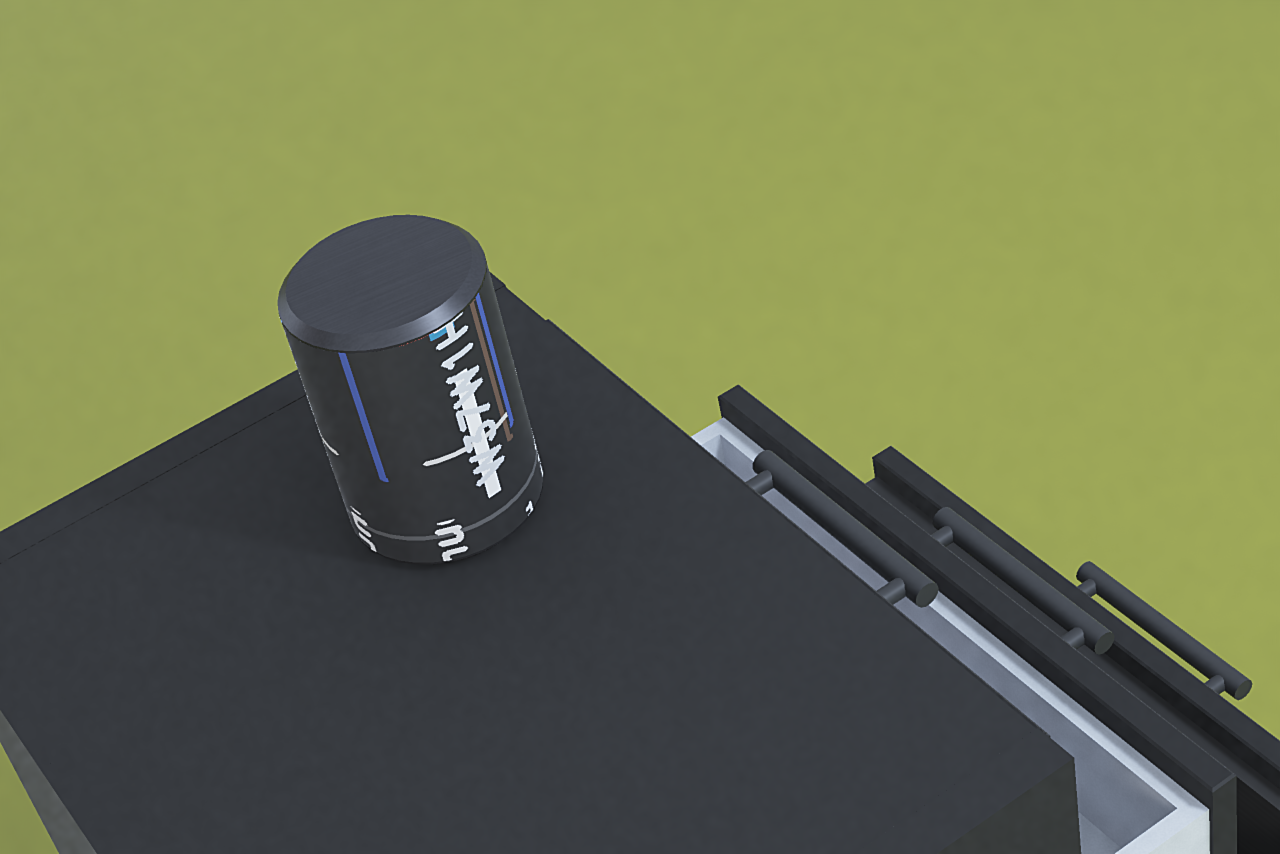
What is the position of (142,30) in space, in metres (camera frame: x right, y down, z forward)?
(-0.451, -0.359, 2.136)

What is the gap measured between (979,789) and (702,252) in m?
1.036

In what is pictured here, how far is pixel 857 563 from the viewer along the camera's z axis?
39.84 inches

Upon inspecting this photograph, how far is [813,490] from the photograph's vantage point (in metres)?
0.927

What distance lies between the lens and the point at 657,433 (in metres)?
0.894

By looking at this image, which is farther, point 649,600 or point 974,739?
point 649,600

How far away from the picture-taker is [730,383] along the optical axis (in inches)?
64.15

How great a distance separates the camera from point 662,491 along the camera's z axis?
870 millimetres

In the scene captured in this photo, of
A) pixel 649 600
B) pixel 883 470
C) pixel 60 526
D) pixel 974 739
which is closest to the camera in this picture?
pixel 974 739

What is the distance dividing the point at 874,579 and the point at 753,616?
20.0cm

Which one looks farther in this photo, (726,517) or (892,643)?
(726,517)

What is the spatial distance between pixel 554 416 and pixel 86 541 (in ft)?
0.609

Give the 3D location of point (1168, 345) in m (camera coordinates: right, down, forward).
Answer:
(0.355, -0.055, 1.582)

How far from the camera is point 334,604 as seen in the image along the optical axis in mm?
854

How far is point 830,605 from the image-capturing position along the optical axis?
812 mm

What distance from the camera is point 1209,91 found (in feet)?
5.871

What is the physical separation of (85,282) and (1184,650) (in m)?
1.061

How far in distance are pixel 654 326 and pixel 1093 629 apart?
76.0 centimetres

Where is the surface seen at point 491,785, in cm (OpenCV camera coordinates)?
(-4.9, 11.8, 77.7)

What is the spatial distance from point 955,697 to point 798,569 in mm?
83

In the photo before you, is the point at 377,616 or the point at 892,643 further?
the point at 377,616

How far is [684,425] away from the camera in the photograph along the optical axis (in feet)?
5.265

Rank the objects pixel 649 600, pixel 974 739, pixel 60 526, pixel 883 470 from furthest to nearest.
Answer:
pixel 883 470, pixel 60 526, pixel 649 600, pixel 974 739
